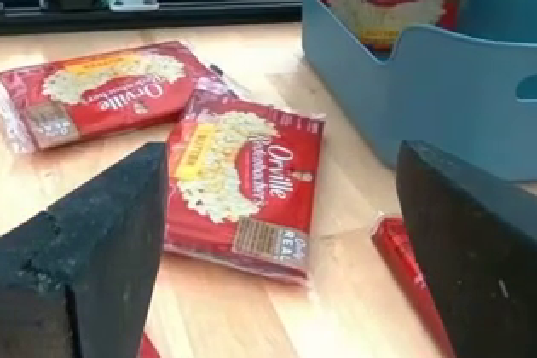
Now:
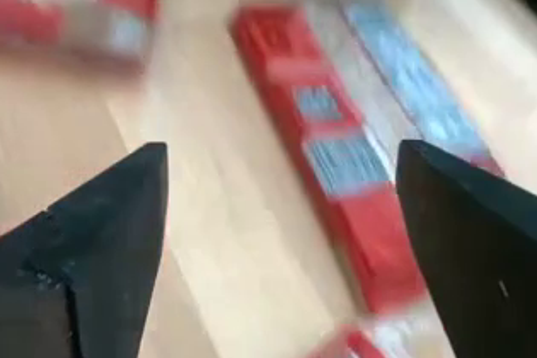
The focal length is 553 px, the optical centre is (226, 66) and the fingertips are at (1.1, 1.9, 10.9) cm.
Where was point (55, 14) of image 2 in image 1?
[230, 232]
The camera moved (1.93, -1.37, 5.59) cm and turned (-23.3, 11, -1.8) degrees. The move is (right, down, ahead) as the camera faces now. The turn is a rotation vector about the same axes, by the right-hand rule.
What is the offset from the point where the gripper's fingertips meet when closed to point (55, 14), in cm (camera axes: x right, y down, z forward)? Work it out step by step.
Same point in image 1: (230, 232)
Lens distortion: small
Corrected for the turn = (230, 232) rotated by (23.3, -11, 1.8) degrees = (121, 1)
Shift in x = 121 − 55 = 66 px
Pixels from centre = 121 − 226 = -105 px
Depth = (focal length × move right − pixels from centre × move ahead) / shift = (553 × 1.93 − (-105) × 5.59) / 66 = (1067.29 − (-586.95)) / 66 = 1654.24 / 66 = 25.1 cm
Right of the camera = (x − centre x) × depth / focal length = (55 − 226) × 25.1 / 553 = -7.8 cm
Down from the camera = (y − centre y) × depth / focal length = (14 − 66) × 25.1 / 553 = -2.4 cm
From the fingertips = (right, down, depth) − fingertips = (-7.8, -2.4, 25.1) − (1.1, 1.9, 10.9) = (-8.9, -4.3, 14.2) cm
Between the fingers? no
